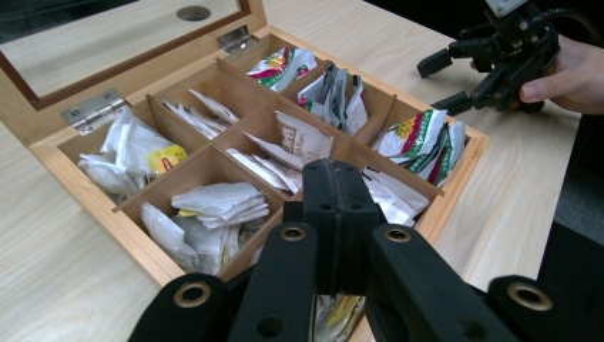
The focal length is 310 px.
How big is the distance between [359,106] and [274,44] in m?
0.111

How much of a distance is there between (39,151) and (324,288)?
20.6 cm

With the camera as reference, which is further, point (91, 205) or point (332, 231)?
point (91, 205)

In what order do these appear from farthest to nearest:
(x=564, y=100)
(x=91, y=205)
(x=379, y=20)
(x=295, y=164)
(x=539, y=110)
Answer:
(x=379, y=20) > (x=539, y=110) > (x=564, y=100) > (x=295, y=164) > (x=91, y=205)

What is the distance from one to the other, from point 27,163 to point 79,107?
11.8 cm

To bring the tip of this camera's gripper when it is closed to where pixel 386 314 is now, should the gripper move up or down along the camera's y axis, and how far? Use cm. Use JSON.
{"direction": "down", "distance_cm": 2.6}

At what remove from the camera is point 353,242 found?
8.3 centimetres

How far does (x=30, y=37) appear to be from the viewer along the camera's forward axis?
0.391 meters

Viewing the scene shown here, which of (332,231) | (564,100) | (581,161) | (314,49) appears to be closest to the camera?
(332,231)

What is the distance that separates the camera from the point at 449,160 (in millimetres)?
217

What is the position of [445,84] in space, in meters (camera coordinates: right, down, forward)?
(0.188, -0.114, 0.404)

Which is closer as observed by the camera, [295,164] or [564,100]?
[295,164]

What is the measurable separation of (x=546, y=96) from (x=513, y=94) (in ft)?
0.097

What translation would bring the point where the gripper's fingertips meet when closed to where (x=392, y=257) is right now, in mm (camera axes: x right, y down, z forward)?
(10, 11, -47)

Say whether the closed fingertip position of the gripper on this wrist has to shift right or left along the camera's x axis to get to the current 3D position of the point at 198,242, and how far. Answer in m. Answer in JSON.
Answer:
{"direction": "left", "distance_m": 0.071}

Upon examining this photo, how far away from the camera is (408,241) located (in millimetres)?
72

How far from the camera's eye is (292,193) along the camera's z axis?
0.697ft

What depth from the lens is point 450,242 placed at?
26.3cm

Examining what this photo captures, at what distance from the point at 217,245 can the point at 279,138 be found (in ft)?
0.351

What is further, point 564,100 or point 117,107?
point 564,100

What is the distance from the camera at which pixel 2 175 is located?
0.264m

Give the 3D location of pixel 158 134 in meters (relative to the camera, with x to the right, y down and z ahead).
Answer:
(-0.108, -0.028, 0.233)

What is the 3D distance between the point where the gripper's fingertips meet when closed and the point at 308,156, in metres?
0.137

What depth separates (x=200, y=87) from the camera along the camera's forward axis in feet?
0.867

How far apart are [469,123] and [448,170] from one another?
0.187 m

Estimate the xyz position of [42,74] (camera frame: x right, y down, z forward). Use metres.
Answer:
(-0.295, -0.110, 0.348)

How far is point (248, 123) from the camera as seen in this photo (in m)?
0.231
